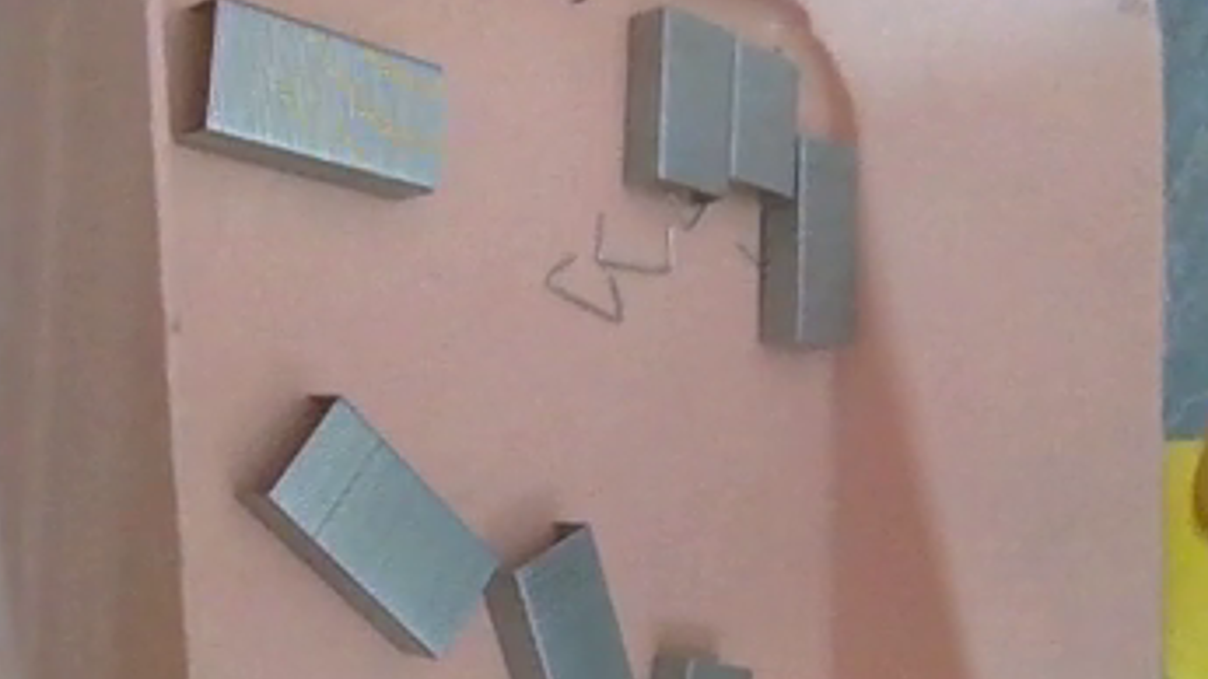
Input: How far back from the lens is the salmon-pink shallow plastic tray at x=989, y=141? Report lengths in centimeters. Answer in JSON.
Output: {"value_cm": 17}
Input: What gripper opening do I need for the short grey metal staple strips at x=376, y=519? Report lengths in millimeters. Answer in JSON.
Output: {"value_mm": 13}
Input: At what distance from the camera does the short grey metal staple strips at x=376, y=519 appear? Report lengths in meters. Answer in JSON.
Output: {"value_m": 0.13}
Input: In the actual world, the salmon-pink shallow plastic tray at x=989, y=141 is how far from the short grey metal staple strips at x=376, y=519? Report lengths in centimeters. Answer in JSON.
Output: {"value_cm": 9}
